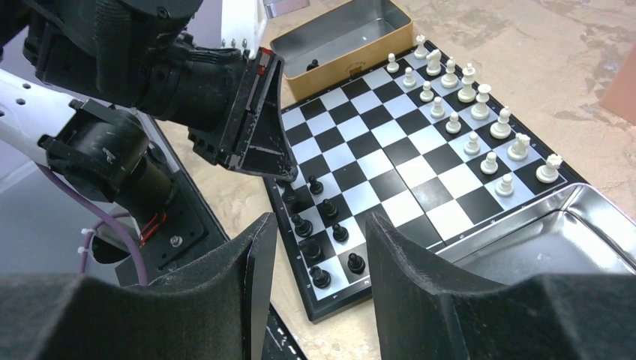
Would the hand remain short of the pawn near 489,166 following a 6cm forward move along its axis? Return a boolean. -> true
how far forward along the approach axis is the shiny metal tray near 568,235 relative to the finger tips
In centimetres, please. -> about 6.1cm
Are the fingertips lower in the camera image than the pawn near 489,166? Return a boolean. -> true
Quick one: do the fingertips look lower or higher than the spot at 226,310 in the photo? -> higher
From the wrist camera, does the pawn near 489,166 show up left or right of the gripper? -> right
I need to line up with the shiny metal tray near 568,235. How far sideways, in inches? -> right 8.6in
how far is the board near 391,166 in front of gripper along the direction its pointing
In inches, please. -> about 6.2in
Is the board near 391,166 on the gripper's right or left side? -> right
